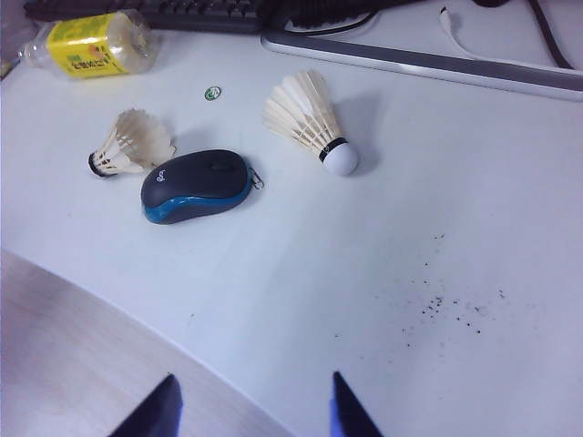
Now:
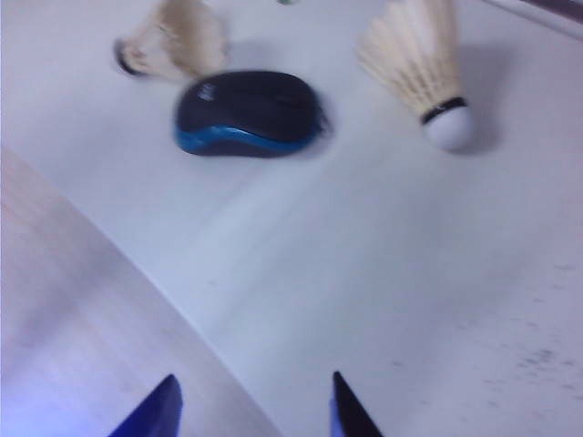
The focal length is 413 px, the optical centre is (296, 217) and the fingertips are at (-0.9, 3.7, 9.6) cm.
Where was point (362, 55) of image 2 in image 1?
[266, 124]
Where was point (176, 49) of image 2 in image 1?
[134, 150]
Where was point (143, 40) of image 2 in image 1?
[108, 150]
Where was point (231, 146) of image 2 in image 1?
[188, 210]
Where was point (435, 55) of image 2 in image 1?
[314, 113]
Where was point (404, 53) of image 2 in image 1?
[293, 117]
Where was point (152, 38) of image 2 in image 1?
[114, 147]
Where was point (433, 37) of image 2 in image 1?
[309, 102]
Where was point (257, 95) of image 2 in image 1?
[199, 169]
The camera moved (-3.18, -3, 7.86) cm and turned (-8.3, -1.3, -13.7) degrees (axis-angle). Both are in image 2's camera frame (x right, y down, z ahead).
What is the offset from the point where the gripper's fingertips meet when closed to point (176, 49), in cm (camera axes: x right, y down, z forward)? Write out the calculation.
Same point in image 1: (134, 150)
Lens distortion: small
Corrected for the turn = (134, 150) rotated by (8.3, 1.3, 13.7) degrees = (167, 51)
Disparity in x = 167 - 176 = -9 px, too small to triangulate
Depth by eye: about 27.6 cm
Right of the camera = (x - centre x) * depth / focal length = (176 - 296) * 27.6 / 413 = -8.0 cm
Down from the camera = (y - centre y) * depth / focal length = (49 - 217) * 27.6 / 413 = -11.2 cm
Offset = (right, down, depth) - fingertips = (-8.0, -11.2, 27.6) - (-0.9, 3.7, 9.6) = (-7.1, -14.9, 18.0) cm
Between the fingers? no
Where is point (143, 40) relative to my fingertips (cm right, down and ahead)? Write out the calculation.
Same point in image 1: (108, 150)
Lens distortion: small
Corrected for the turn = (108, 150) rotated by (8.3, 1.3, 13.7) degrees = (140, 44)
Disparity in y = 44 - 40 = 4 px, too small to triangulate
Depth by eye: about 28.0 cm
Right of the camera = (x - centre x) * depth / focal length = (143 - 296) * 28.0 / 413 = -10.4 cm
Down from the camera = (y - centre y) * depth / focal length = (40 - 217) * 28.0 / 413 = -12.0 cm
Offset = (right, down, depth) - fingertips = (-10.4, -12.0, 28.0) - (-0.9, 3.7, 9.6) = (-9.5, -15.7, 18.4) cm
Between the fingers? no
